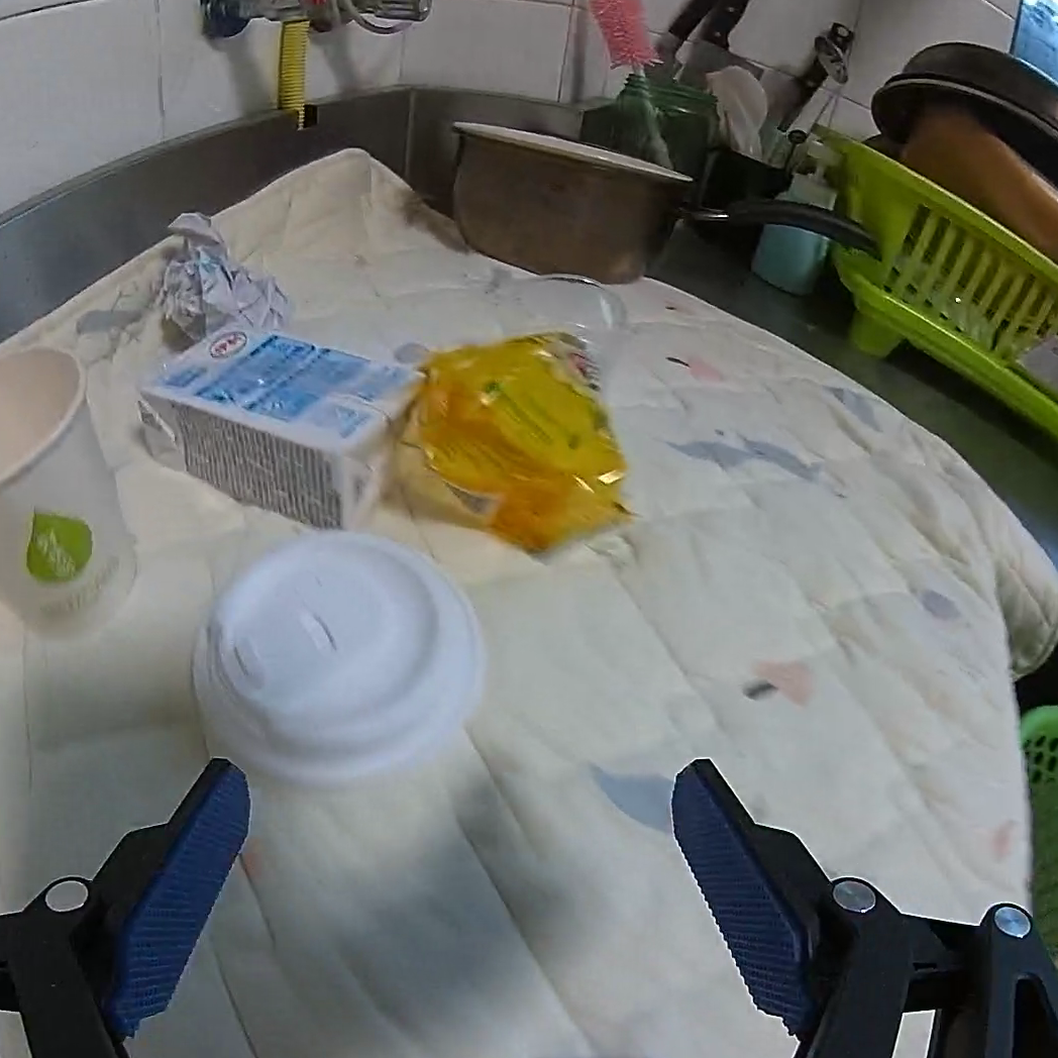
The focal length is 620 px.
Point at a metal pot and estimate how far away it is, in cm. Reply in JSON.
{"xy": [536, 201], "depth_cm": 35.7}
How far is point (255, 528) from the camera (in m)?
0.229
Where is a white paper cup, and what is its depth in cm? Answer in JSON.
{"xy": [3, 451], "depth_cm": 17.1}
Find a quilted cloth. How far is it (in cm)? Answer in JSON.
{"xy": [463, 1017], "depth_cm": 13.6}
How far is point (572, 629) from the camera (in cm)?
21.4
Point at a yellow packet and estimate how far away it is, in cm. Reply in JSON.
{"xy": [508, 420], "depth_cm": 20.1}
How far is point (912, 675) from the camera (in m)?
0.213
